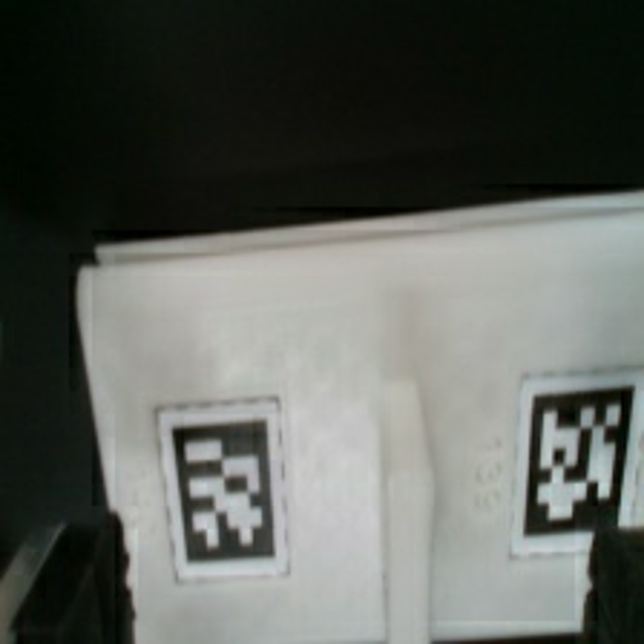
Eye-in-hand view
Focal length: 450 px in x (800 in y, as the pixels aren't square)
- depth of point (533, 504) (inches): 3.7
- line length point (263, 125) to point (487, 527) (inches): 2.6
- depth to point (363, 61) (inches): 3.6
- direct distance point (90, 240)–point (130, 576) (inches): 1.7
